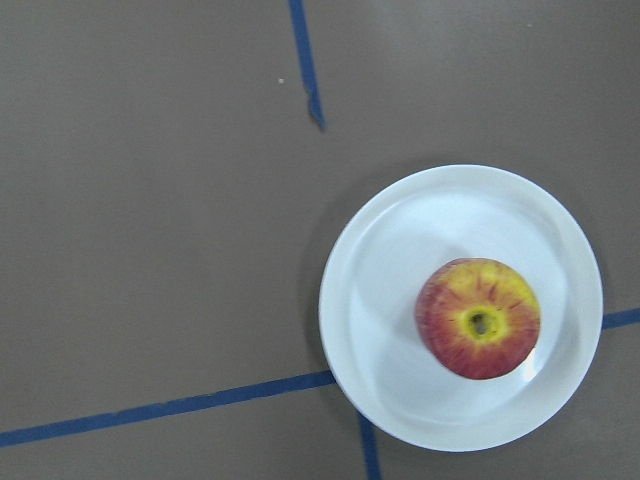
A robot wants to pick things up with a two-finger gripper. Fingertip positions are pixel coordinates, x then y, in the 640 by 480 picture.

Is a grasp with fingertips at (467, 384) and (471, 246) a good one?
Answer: Yes

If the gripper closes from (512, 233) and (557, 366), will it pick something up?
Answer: No

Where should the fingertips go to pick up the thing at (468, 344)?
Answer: [[445, 381], [489, 248]]

